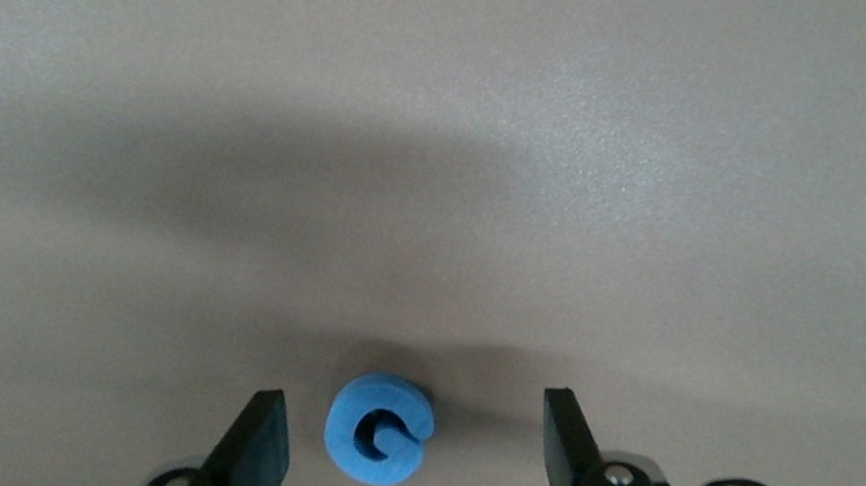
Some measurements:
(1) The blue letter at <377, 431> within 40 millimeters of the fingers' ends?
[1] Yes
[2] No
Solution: [1] Yes
